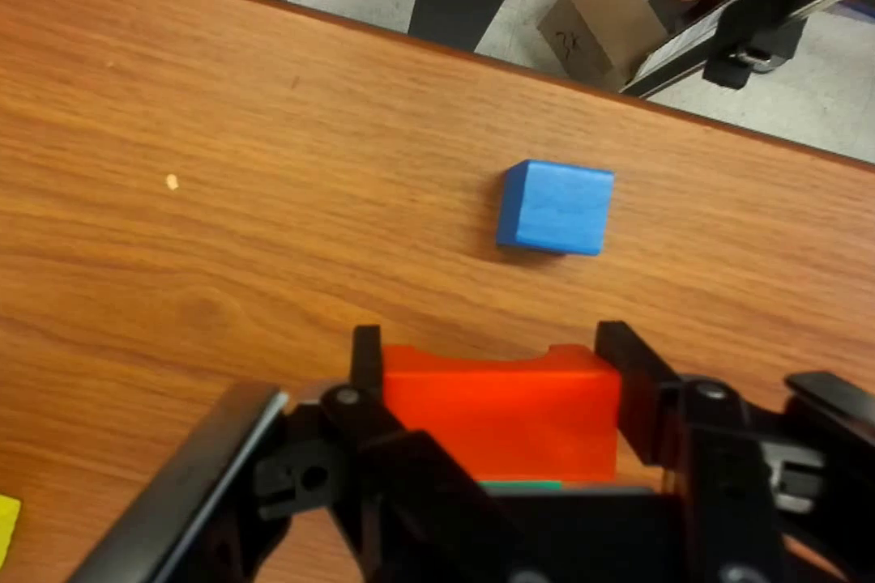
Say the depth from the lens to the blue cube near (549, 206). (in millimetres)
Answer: 210 mm
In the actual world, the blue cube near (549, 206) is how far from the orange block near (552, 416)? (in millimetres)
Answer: 88 mm
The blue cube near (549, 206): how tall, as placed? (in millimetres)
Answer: 31 mm
